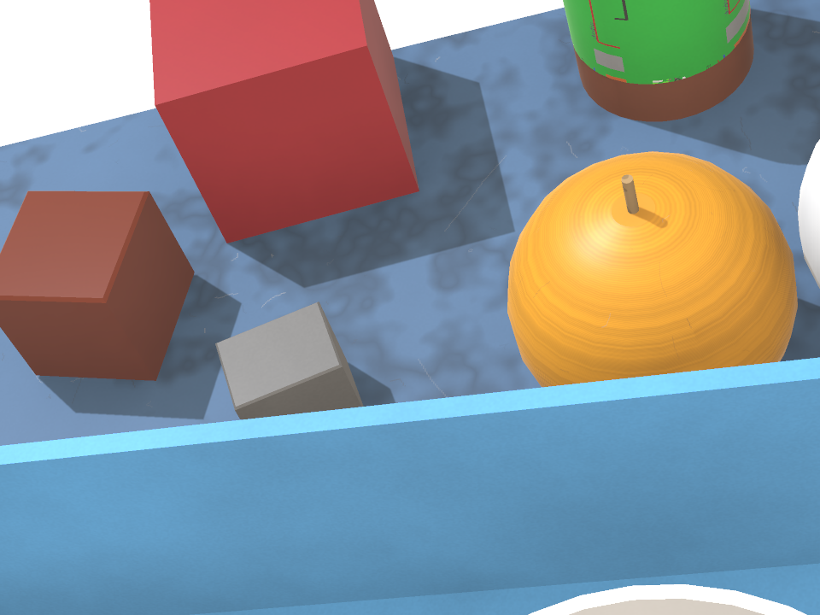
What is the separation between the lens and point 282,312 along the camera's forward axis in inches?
17.08

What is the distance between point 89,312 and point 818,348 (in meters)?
0.182

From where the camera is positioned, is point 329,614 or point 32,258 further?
point 32,258

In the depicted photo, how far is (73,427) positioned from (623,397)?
0.182 metres

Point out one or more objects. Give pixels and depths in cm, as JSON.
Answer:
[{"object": "block", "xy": [288, 367], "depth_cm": 38.7}]

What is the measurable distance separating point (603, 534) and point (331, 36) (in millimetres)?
150

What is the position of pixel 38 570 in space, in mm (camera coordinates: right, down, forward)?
(-85, 60, 364)

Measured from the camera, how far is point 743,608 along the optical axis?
0.297 metres

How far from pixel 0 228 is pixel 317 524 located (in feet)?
0.611

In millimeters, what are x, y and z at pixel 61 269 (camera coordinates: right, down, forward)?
(-90, -10, 411)

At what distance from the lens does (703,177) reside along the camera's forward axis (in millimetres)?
352

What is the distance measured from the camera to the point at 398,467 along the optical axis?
0.323m

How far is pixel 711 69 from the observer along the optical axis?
0.430 metres

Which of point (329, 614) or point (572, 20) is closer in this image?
point (329, 614)

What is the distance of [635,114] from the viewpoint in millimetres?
443

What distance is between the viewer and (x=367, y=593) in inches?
14.48

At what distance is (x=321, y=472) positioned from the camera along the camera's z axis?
326mm
